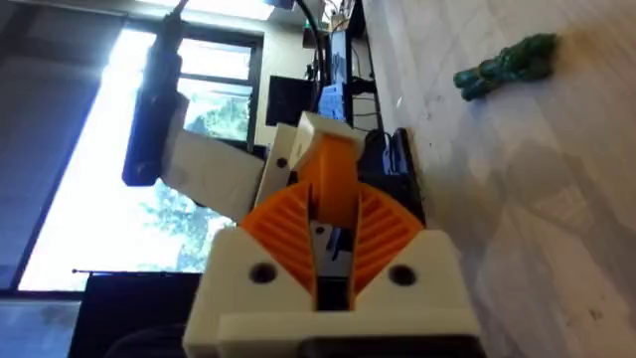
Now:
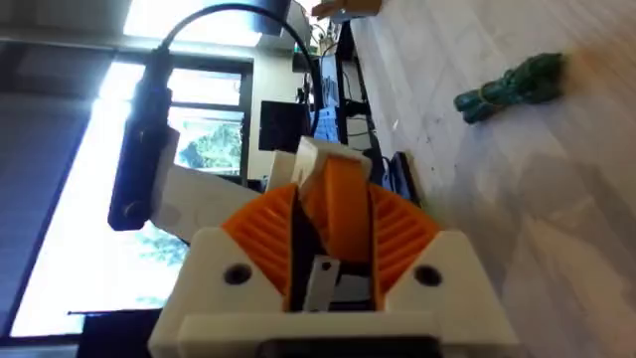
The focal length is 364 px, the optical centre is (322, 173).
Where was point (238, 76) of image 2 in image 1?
[248, 49]
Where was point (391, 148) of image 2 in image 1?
[393, 124]
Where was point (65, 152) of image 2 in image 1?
[74, 118]
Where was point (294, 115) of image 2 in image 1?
[302, 92]
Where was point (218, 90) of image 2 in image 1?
[227, 64]
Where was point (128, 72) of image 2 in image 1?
[138, 40]
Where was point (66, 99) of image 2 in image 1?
[75, 65]
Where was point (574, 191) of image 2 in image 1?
[556, 165]
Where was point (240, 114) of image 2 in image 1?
[249, 89]
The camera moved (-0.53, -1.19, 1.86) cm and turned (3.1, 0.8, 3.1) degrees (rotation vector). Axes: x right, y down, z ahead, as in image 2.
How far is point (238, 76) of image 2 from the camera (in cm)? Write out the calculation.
Match in image 1: (248, 49)
Lens distortion: small
With the camera's turn undone = (248, 49) rotated by (-3.1, -0.8, -3.1) degrees = (238, 74)
Disparity in y = 74 - 76 = -2 px, too small to triangulate
Depth by eye ~ 337.2 cm
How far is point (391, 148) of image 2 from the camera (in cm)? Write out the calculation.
Match in image 1: (393, 124)
Lens distortion: small
With the camera's turn undone = (393, 124) rotated by (-3.1, -0.8, -3.1) degrees = (385, 140)
Disparity in y = 140 - 148 = -8 px, too small to triangulate
Depth by eye ~ 55.7 cm
